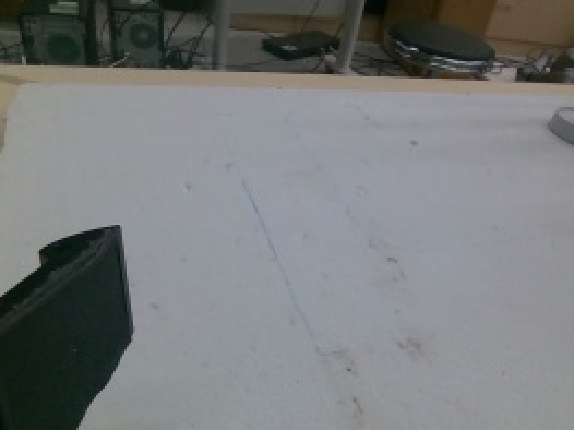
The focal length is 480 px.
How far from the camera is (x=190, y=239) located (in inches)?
9.47

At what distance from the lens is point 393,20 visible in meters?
2.49

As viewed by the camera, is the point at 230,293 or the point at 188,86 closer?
the point at 230,293

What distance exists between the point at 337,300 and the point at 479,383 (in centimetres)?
7.0

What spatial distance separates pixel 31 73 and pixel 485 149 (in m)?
0.38

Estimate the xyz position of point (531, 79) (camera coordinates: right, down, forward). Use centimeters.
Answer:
(119.5, -66.1, 225.8)

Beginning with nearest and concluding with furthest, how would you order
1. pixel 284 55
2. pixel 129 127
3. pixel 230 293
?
pixel 230 293 → pixel 129 127 → pixel 284 55

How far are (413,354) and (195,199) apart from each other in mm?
142

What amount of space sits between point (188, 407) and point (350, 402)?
6.0 cm

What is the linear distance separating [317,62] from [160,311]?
2226 millimetres

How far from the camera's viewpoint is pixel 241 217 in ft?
0.85

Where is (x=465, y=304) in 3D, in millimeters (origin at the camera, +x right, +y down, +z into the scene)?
(89, 45, 231)

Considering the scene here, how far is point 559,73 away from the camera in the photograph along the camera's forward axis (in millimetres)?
2159

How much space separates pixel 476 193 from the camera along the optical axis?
318 mm

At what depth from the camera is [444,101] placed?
0.44m

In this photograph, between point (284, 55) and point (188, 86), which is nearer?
point (188, 86)

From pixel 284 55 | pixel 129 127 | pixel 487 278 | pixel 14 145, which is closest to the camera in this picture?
pixel 487 278

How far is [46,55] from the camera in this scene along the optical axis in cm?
134.0

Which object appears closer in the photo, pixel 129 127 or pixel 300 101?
pixel 129 127

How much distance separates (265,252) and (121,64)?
149.9 centimetres

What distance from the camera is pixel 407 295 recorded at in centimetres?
23.0

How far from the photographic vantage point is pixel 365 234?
264 millimetres

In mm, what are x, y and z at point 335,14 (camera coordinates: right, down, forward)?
(204, -845, 1992)
